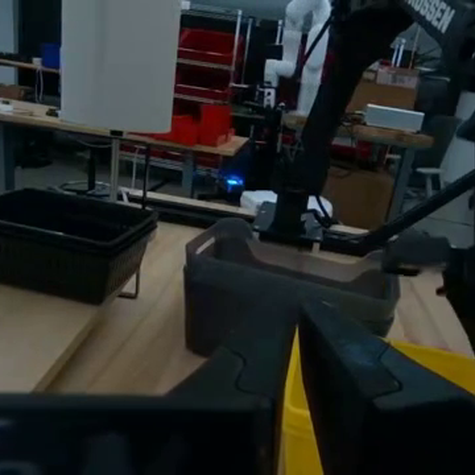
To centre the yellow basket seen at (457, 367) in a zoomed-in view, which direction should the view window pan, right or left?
right

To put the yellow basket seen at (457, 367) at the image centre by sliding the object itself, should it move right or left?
left

